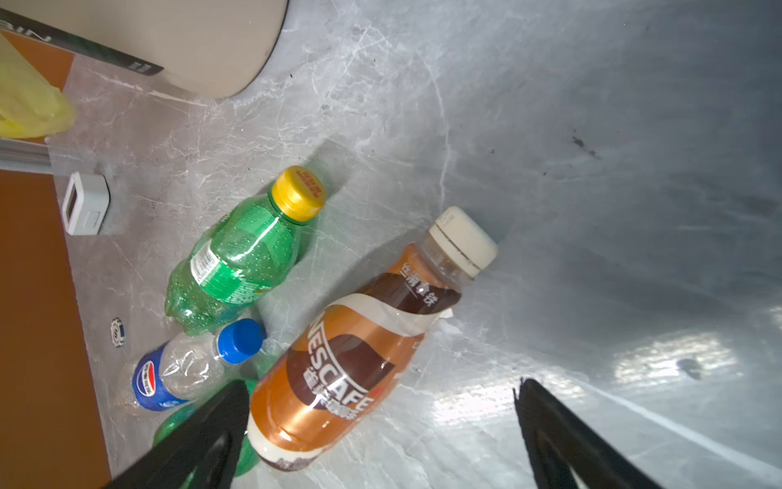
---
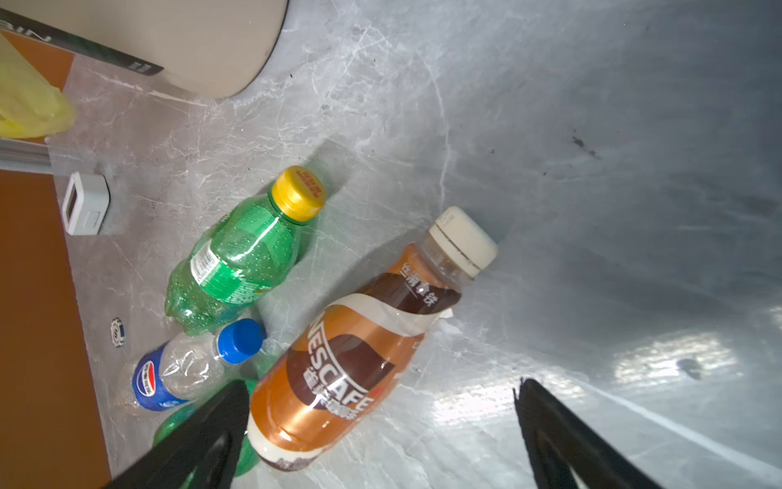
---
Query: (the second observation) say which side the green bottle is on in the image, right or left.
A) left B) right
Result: A
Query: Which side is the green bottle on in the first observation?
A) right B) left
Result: B
